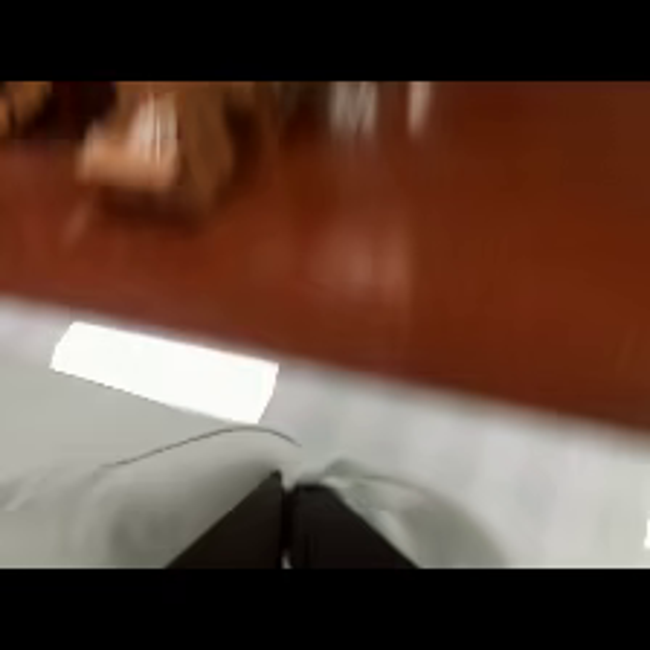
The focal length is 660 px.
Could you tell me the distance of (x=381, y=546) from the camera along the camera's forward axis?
0.143m

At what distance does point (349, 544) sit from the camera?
143 mm

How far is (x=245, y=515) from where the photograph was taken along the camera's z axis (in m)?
0.157
